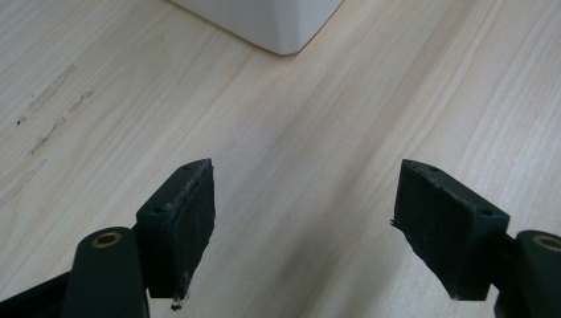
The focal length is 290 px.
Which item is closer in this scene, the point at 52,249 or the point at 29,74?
the point at 52,249

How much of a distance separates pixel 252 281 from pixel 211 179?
65 mm

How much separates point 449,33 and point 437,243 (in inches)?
5.57

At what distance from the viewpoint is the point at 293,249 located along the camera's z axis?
0.139 metres

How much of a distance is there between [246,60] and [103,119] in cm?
9.4

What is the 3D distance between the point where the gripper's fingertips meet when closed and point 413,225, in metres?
0.042

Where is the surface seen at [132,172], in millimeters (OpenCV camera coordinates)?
(-82, 8, 160)

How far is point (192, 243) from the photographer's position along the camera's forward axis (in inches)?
3.10

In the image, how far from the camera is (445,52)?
0.164 metres

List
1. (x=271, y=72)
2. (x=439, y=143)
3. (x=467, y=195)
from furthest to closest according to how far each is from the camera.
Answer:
(x=271, y=72) → (x=439, y=143) → (x=467, y=195)

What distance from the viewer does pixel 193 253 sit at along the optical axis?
0.260ft

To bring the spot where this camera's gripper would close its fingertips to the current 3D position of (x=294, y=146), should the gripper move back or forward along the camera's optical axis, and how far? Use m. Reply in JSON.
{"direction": "forward", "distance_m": 0.041}

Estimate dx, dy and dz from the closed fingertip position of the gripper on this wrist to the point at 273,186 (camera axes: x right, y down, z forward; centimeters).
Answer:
(-1.3, 0.6, 3.6)

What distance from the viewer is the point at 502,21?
168mm

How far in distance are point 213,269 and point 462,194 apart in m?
0.112

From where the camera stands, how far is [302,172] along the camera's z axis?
0.492 ft

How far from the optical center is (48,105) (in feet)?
0.591

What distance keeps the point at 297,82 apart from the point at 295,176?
0.056 m

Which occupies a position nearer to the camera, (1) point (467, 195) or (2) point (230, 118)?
(1) point (467, 195)

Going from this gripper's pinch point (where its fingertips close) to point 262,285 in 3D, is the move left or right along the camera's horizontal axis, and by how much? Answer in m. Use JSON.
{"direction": "left", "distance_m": 0.018}

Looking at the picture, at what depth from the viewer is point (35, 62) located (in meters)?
0.192

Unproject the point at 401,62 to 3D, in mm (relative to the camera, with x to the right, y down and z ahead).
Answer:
(70, -55, 164)

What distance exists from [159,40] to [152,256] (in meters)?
0.164

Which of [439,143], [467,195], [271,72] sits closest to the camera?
[467,195]

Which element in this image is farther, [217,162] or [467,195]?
[217,162]

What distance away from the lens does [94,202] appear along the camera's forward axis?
157 millimetres

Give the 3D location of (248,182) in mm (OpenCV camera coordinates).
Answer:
(-17, 12, 151)
